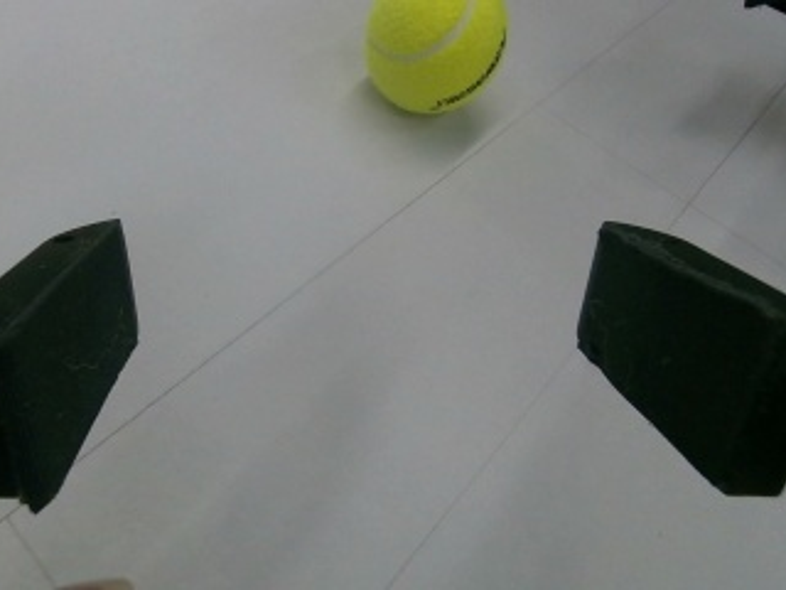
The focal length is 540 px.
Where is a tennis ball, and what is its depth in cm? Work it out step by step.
Location: (433, 47)
Endpoints: (367, 56), (502, 56)
Apparent span = 502 - 367 = 135 px
Actual span: about 6.1 cm
Distance = focal length * actual span / apparent span = 540 * 6.1 / 135 = 24.4 cm
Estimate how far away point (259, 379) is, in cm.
18.5
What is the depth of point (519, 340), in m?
0.21
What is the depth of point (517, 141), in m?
0.28
